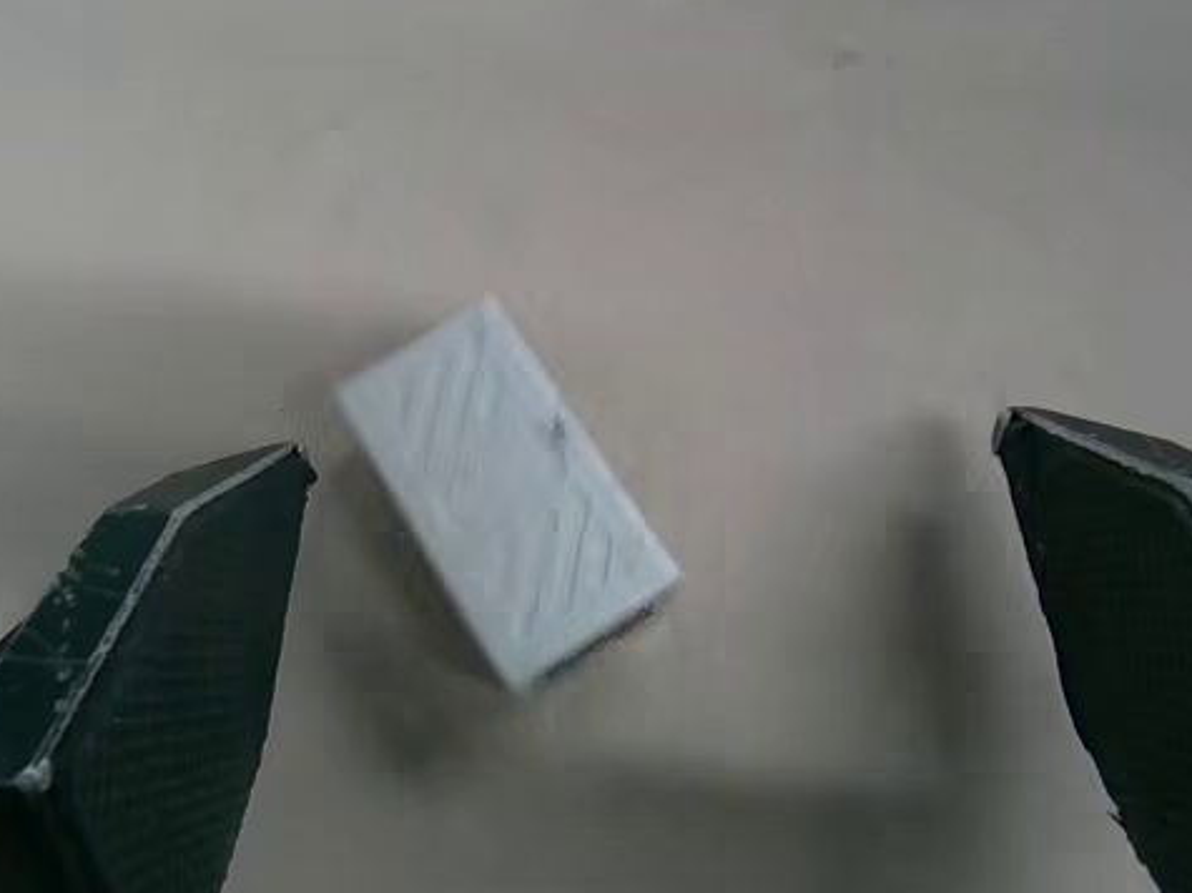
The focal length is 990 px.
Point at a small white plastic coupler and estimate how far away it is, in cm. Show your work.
Location: (503, 492)
Edges: (407, 346), (599, 643)
Size in pixels = √((599 − 407)² + (643 − 346)²) = 354 px
True size ≈ 3.4 cm
Distance from the camera = focal length × true size / size in pixels = 990 × 3.4 / 354 = 9.5 cm
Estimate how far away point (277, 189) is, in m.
0.123
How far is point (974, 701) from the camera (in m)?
0.094
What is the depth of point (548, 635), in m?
0.086
